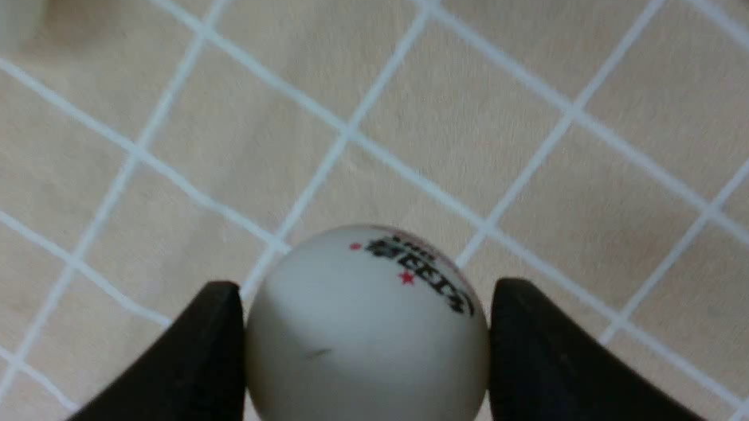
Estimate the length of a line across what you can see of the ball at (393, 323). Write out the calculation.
Real span ~ 3.5 cm
Opposite edges: (248, 323), (485, 323)
Apparent span = 485 - 248 = 237 px
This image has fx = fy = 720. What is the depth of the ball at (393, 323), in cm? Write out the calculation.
Depth = focal length * real span / apparent span = 720 * 3.5 / 237 = 10.6 cm
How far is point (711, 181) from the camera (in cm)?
20.6
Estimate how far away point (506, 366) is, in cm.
10.5
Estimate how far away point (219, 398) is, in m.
0.10
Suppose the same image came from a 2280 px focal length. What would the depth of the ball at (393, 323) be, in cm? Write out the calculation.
Depth = focal length * real span / apparent span = 2280 * 3.5 / 237 = 33.7 cm
